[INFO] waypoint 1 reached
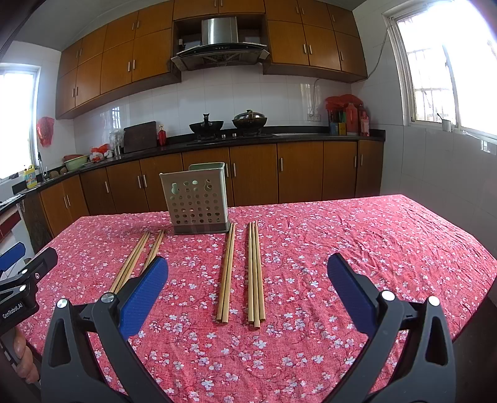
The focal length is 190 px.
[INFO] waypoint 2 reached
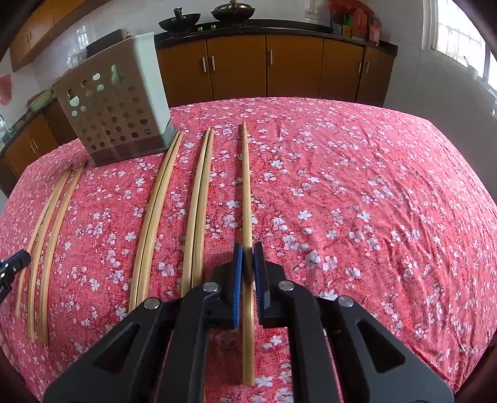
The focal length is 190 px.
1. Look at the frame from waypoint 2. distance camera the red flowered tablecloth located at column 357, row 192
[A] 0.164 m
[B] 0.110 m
[A]
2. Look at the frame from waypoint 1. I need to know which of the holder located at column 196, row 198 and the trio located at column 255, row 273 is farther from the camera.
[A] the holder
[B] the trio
[A]
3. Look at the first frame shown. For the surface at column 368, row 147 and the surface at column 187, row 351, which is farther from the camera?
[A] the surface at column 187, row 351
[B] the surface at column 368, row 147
[B]
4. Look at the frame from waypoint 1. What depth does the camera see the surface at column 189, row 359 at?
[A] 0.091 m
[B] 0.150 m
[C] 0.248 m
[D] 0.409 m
[B]
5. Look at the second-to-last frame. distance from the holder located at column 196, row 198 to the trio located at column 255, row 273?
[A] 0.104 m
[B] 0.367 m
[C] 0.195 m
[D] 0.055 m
[C]
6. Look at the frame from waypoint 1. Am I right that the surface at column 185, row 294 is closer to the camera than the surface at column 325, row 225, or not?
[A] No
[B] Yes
[B]
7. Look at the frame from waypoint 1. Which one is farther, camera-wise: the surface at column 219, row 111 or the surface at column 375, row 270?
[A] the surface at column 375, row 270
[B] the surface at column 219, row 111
[B]
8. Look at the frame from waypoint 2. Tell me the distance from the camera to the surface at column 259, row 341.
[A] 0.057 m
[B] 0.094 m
[B]
